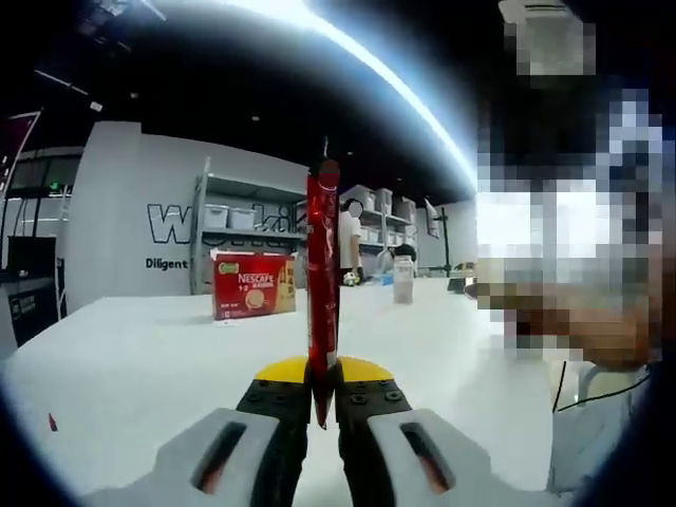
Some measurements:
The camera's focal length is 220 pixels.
Query: In terms of distance to the camera, which is greater: the point at 322,410 or the point at 188,180?
A: the point at 188,180
B: the point at 322,410
Result: A
Query: Where along the depth axis is the point at 179,353, counting from the camera?
A: 0.27 m
B: 0.18 m
Result: A
Query: How far away from the viewer does the point at 503,360 sit?
A: 0.05 m
B: 0.11 m
C: 0.21 m
D: 0.03 m
Result: C
